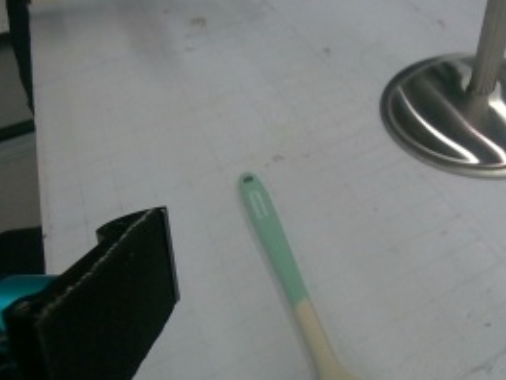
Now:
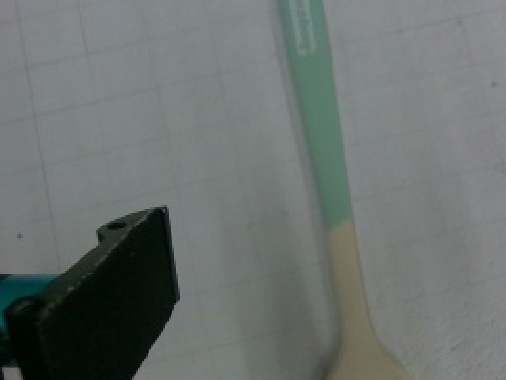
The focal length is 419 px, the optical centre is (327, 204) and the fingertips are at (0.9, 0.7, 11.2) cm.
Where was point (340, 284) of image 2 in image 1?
[310, 341]
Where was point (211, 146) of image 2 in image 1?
[213, 281]
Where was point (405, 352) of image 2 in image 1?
[367, 375]
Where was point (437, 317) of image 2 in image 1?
[382, 346]
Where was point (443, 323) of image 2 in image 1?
[387, 349]
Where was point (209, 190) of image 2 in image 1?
[214, 307]
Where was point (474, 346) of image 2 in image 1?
[413, 359]
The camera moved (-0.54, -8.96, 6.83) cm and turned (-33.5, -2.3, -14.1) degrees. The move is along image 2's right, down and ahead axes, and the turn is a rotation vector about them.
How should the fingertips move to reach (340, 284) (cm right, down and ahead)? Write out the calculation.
Match in image 1: (310, 341)
Lens distortion: small
Without the rotation = (310, 341) rotated by (33.5, 2.3, 14.1) degrees = (325, 85)
Shift in y = 85 − 284 = -199 px
Pixels from centre = 85 − 204 = -119 px
Depth = (focal length × move down − pixels from centre × move ahead) ÷ shift = (419 × (-8.96) − (-119) × 6.83) ÷ (-199) = (-3754.24 − (-812.77)) ÷ (-199) = -2941.47 ÷ (-199) = 14.8 cm
Right of the camera = (x − centre x) × depth ÷ focal length = (340 − 327) × 14.8 ÷ 419 = 0.5 cm
Down from the camera = (y − centre y) × depth ÷ focal length = (284 − 204) × 14.8 ÷ 419 = 2.8 cm
From the fingertips = (right, down, depth) − fingertips = (0.5, 2.8, 14.8) − (0.9, 0.7, 11.2) = (-0.4, 2.1, 3.6) cm
If I closed now, would that point be between the fingertips? no
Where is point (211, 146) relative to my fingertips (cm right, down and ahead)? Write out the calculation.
Match in image 1: (213, 281)
Lens distortion: small
Without the rotation = (213, 281) rotated by (33.5, 2.3, 14.1) degrees = (238, -4)
Shift in y = -4 − 146 = -150 px
Pixels from centre = -4 − 204 = -208 px
Depth = (focal length × move down − pixels from centre × move ahead) ÷ shift = (419 × (-8.96) − (-208) × 6.83) ÷ (-150) = (-3754.24 − (-1420.64)) ÷ (-150) = -2333.6 ÷ (-150) = 15.6 cm
Right of the camera = (x − centre x) × depth ÷ focal length = (211 − 327) × 15.6 ÷ 419 = -4.3 cm
Down from the camera = (y − centre y) × depth ÷ focal length = (146 − 204) × 15.6 ÷ 419 = -2.2 cm
From the fingertips = (right, down, depth) − fingertips = (-4.3, -2.2, 15.6) − (0.9, 0.7, 11.2) = (-5.2, -2.9, 4.4) cm
If I closed now, would that point be between the fingertips? no
